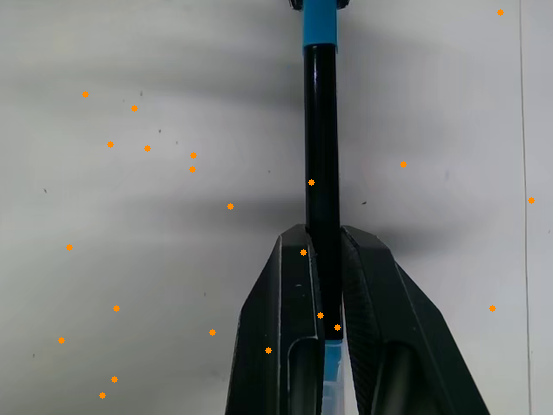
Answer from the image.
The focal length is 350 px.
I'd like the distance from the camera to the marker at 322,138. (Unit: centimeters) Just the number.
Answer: 9.5
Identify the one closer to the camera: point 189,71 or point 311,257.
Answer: point 311,257
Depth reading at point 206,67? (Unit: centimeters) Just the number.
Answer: 11.4
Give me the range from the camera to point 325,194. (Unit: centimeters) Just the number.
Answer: 9.4
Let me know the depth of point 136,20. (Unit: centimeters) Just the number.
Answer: 11.3
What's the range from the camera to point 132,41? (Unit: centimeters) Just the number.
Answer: 11.3
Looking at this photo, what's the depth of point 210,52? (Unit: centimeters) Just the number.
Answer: 11.4
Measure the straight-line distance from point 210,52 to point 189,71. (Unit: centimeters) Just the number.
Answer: 0.9
